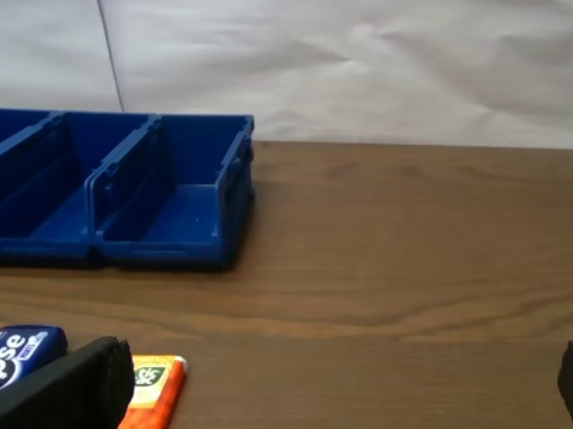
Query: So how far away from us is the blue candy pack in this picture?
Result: 10.7 in.
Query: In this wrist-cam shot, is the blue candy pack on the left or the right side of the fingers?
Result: Left.
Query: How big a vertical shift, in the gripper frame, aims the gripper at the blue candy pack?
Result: 5.2 in down.
